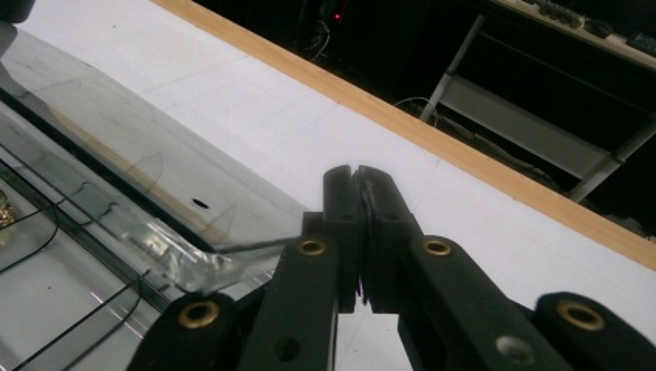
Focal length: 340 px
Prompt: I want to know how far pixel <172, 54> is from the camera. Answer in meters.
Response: 0.337

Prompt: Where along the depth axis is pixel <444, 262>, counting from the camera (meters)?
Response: 0.067

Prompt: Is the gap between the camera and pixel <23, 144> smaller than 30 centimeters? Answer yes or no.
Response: yes

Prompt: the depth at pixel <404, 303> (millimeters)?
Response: 75

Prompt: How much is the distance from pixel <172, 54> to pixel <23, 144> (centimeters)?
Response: 18.4

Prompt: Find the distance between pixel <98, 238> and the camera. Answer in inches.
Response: 6.6

